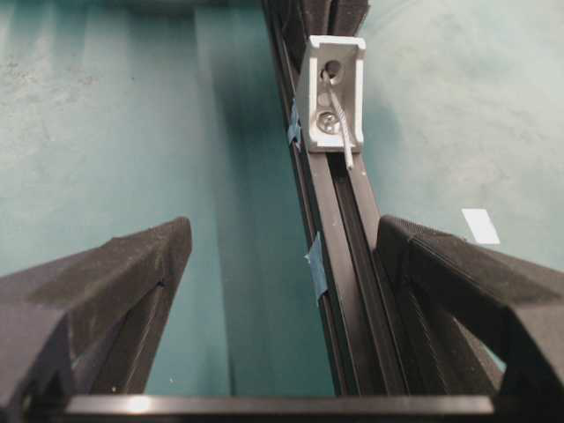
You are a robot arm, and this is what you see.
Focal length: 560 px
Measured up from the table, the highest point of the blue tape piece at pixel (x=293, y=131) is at 3.4 cm.
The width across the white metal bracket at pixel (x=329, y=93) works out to 2.3 cm.
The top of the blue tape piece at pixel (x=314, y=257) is 3.0 cm above the table.
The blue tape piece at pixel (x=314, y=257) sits 17.6 cm from the camera.
